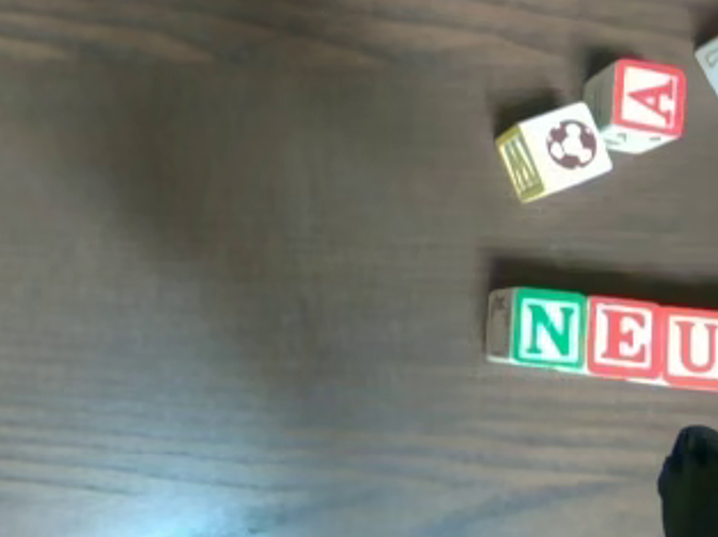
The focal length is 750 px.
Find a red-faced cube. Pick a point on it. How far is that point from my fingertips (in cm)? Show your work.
Where the fingertips would meet: at (281, 471), depth ~ 9.5 cm
Red-faced cube: at (634, 90), depth ~ 30.6 cm
Forward = object depth - fingertip depth = 30.6 - 9.5 = 21.1 cm
Right of the fingertips ~ 14.3 cm
Down from the fingertips ~ -8.2 cm
Straight-line distance = sqrt(forward**2 + right**2 + down**2) = sqrt(21.1**2 + 14.3**2 + (-8.2)**2) = 26.8 cm
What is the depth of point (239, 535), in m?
0.295
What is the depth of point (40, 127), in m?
0.317
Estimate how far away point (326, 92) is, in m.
0.328
